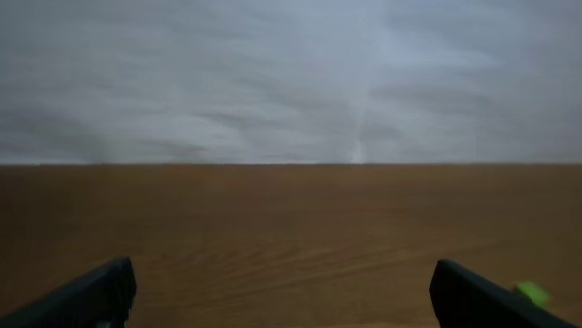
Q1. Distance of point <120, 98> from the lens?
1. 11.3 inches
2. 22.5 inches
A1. 2

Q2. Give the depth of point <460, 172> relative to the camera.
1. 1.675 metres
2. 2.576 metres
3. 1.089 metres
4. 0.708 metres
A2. 4

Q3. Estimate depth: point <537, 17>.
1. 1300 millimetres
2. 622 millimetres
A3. 2

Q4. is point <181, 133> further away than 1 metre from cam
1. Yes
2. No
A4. 2

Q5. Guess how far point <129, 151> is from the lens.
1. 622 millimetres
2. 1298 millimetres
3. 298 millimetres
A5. 1

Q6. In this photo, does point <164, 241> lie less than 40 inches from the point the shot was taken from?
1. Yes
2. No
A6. 1

